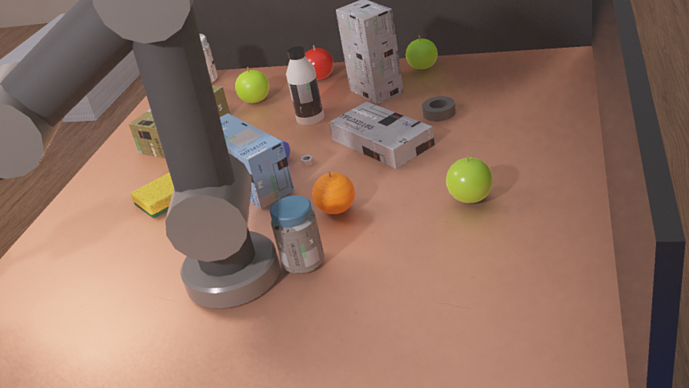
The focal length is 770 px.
Is the spot at (x=154, y=306) in front of the box at (x=382, y=134), as seen from the camera? (yes/no)
Answer: yes
which one is more distant the spot at (x=267, y=162) or the jar at (x=297, y=234)
Answer: spot at (x=267, y=162)
Now find how far the box at (x=382, y=134) is from the jar at (x=297, y=234). (Unit: centimeters) Round it.
Answer: 32
Is the spot at (x=457, y=193) further away from the camera than the spot at (x=322, y=55)? (yes/no)
Answer: no
For the spot at (x=299, y=269) and the spot at (x=301, y=109), which is farther from the camera?
Answer: spot at (x=301, y=109)
I need to know: is the spot at (x=350, y=27) over 58 cm from the camera? (yes/no)
Answer: yes
How far would I have to move to get from the spot at (x=322, y=55) to the spot at (x=154, y=306) in a straight line in centimeters? Round it.
Answer: 69
